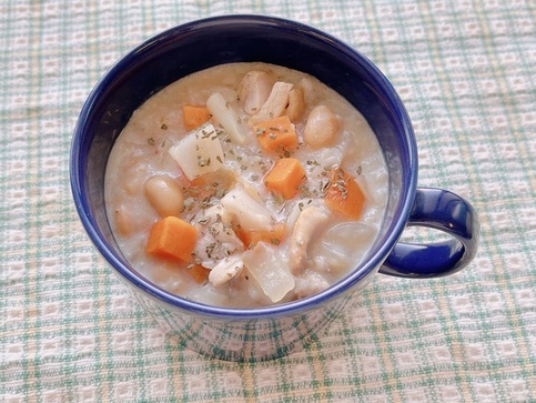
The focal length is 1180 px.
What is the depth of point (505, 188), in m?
0.45
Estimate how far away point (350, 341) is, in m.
0.41
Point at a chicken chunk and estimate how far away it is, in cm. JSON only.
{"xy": [304, 235], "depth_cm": 37.0}
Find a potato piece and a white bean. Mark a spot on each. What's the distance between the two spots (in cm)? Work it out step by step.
Potato piece: pixel (270, 271), depth ≈ 36.5 cm
White bean: pixel (321, 127), depth ≈ 39.3 cm
Difference in the image plane ≈ 4.9 cm
Depth difference = 39.3 − 36.5 = 2.8 cm
Straight-line distance = √(difference in the image plane² + depth difference²) = √(4.9² + 2.8²) = 5.6 cm
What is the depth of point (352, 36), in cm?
49.0
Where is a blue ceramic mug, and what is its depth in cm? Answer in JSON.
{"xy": [336, 76], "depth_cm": 39.9}
